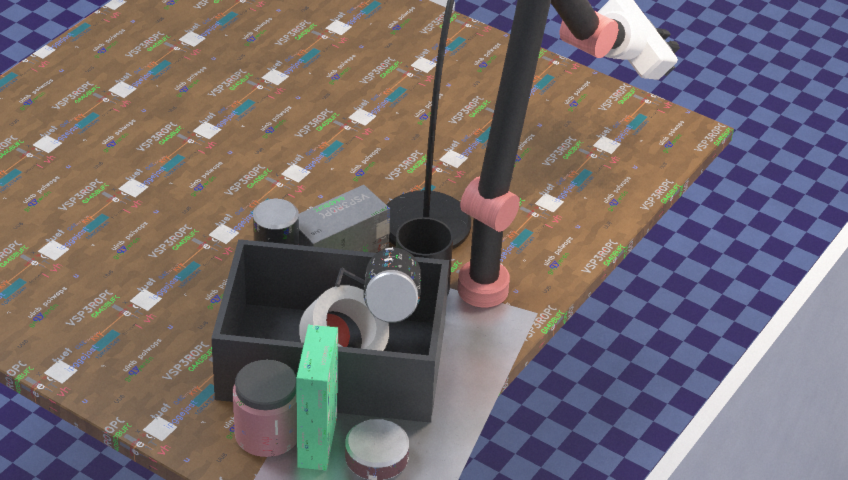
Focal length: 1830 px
Estimate the distance that separates pixel column 156, row 359 and the jar seen at column 392, row 285.
=> About 0.38 metres.
Distance of the can seen at column 377, row 449 relative to the box seen at column 347, row 223?
=> About 0.41 metres.
what is distance of pixel column 52, row 139 to the camera
=> About 2.93 metres.
For this photo, is pixel column 619, row 220 or the can seen at column 377, row 449 closer to the camera?
=> The can seen at column 377, row 449.
If I'm looking through this camera, how far away is the jar seen at column 392, row 285?
=> About 2.44 metres.
